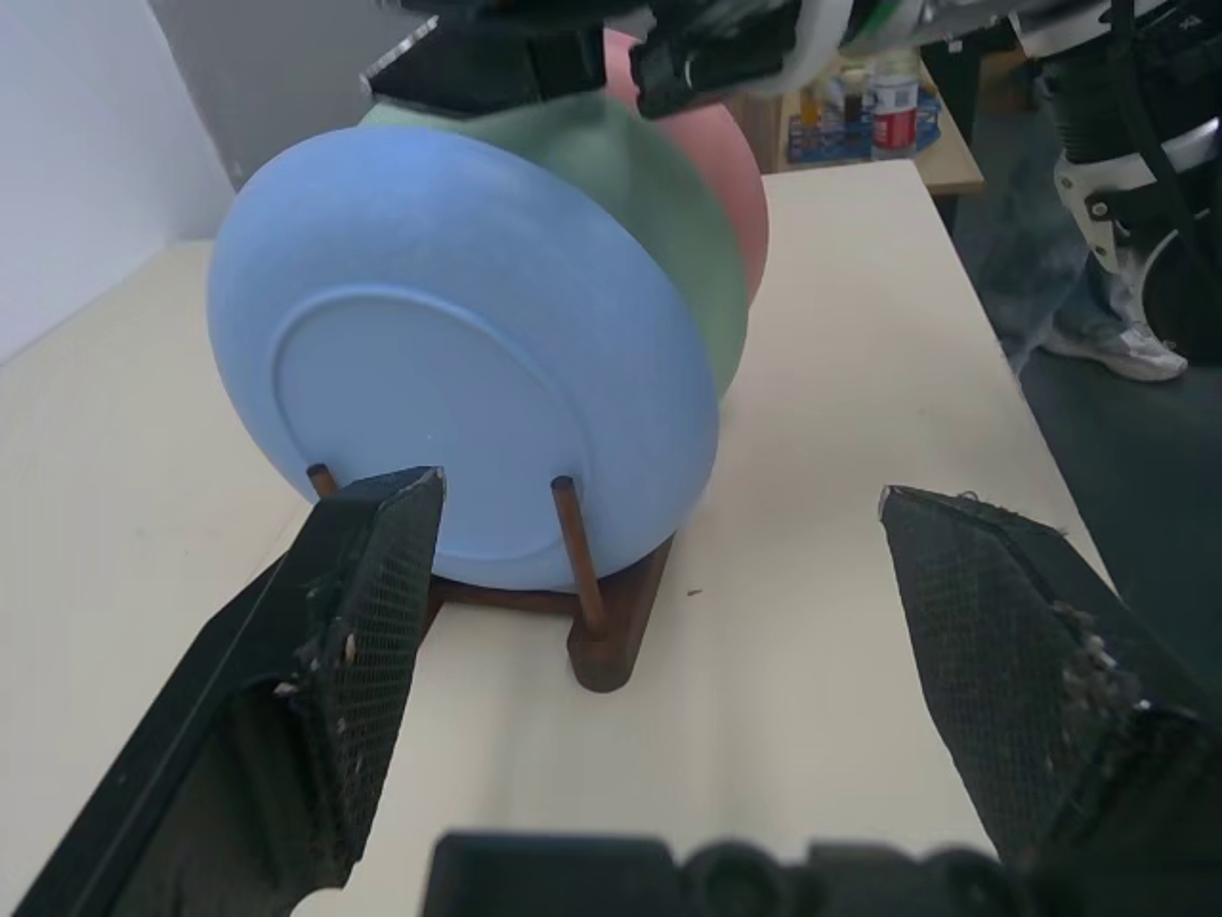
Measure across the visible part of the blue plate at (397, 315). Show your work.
Real size ≈ 16.0 cm
Edges: (229, 216), (697, 493)
Size in the image = √((697 − 229)² + (493 − 216)²) = 544 px
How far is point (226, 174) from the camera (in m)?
0.830
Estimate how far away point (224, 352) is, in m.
0.235
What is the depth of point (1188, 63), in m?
0.254
